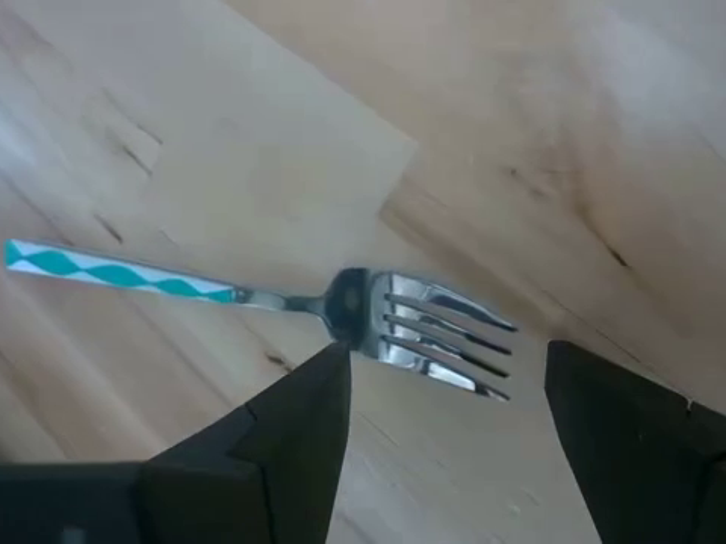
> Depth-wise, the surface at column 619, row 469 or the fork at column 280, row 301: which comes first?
The surface at column 619, row 469.
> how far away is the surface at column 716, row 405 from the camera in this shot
3.6 inches.
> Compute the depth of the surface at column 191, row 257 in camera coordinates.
6.0 inches.
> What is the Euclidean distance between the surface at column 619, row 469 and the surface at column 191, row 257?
5.0 inches.
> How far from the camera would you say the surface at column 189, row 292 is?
5.8 inches.
